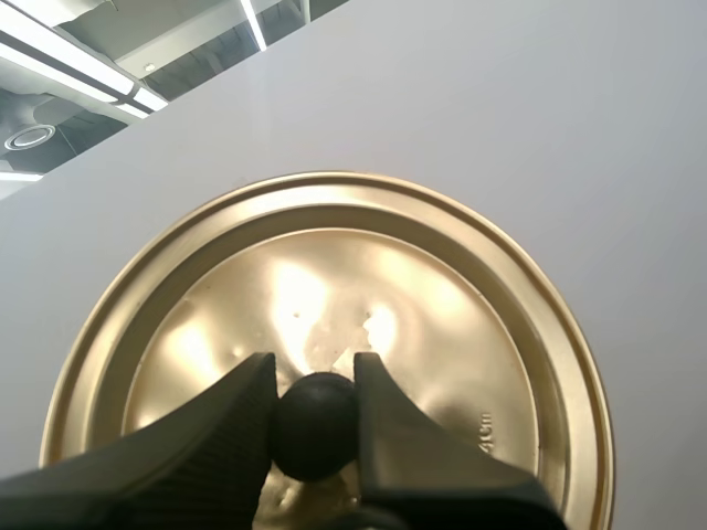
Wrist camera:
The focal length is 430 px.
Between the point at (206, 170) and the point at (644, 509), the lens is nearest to the point at (644, 509).
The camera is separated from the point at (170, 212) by 23 cm.
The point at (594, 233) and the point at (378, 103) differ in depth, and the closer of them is the point at (594, 233).
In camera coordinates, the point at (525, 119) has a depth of 24 cm.
